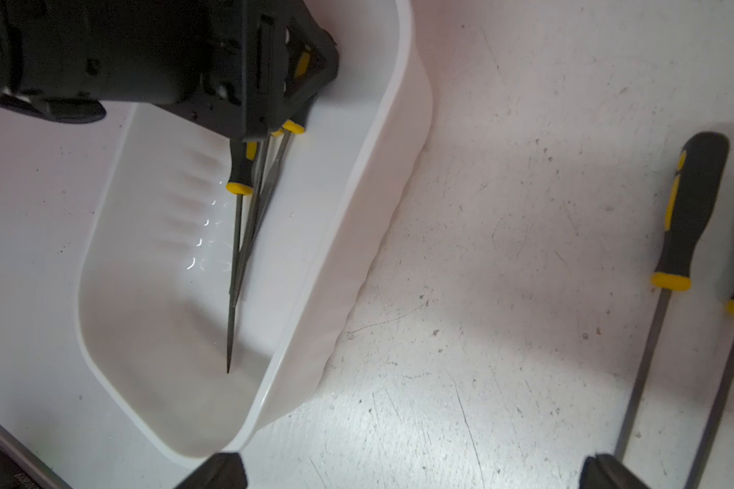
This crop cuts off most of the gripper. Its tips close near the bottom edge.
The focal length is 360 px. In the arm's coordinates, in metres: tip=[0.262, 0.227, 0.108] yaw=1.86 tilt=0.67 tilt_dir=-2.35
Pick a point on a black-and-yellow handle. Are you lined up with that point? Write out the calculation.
Black-and-yellow handle: at (705, 151)
Where the gripper would land if lowered vertically: (490, 398)
Gap right in the image ≈ 0.095 m
Gap up in the image ≈ 0.104 m
Image right, in the arm's axes = (cos(yaw), sin(yaw)) = (cos(1.86), sin(1.86)) = (-0.285, 0.958)
Image up, in the arm's axes = (-sin(yaw), cos(yaw)) = (-0.958, -0.285)
Move = gap right · image right + gap up · image up = 0.095 · (-0.285, 0.958) + 0.104 · (-0.958, -0.285) = (-0.127, 0.061) m
Goal = tip + move = (0.262, 0.227) + (-0.127, 0.061) = (0.135, 0.288) m
Length of the move = √((-0.127)² + 0.061²) = 0.141 m
Lined up (within 0.02 m)? 0.141 ≥ 0.02, so no
